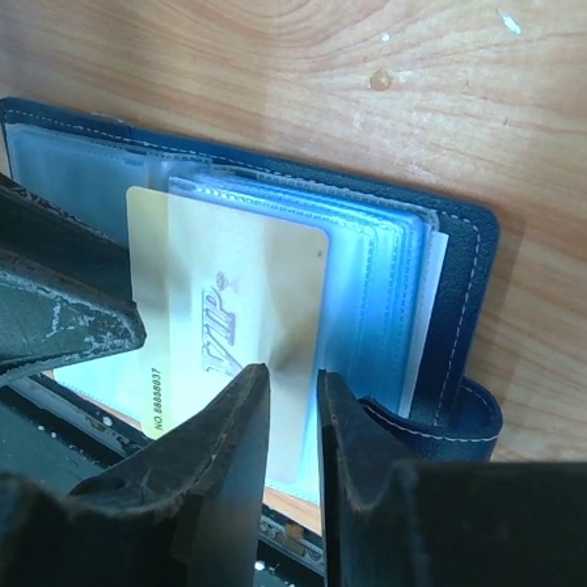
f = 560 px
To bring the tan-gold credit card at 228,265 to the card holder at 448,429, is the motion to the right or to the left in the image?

right

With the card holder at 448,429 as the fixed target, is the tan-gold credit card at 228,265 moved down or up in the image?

down

